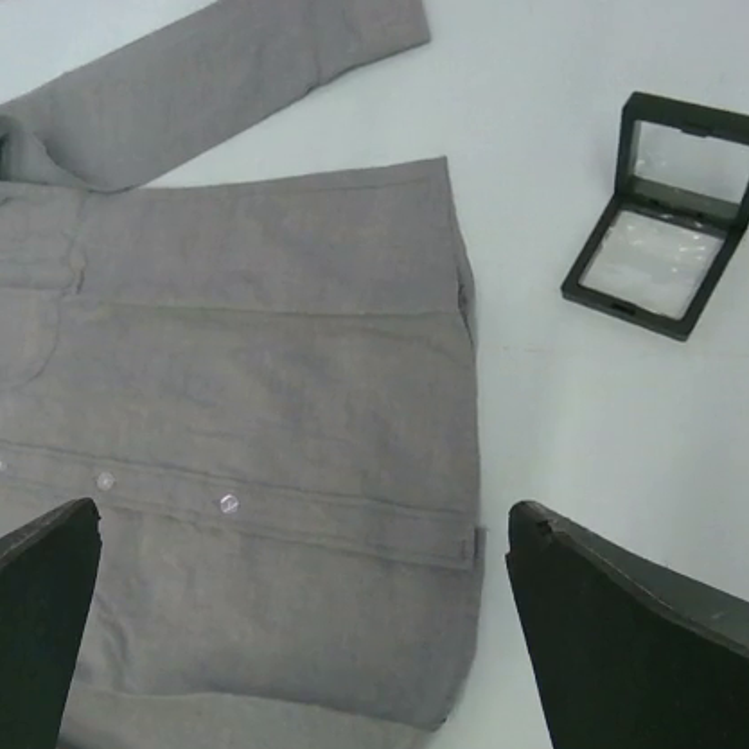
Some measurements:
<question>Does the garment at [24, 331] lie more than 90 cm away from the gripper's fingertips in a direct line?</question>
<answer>No</answer>
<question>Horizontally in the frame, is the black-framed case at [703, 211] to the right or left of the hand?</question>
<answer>Right</answer>
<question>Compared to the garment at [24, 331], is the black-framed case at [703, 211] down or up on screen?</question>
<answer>Up</answer>
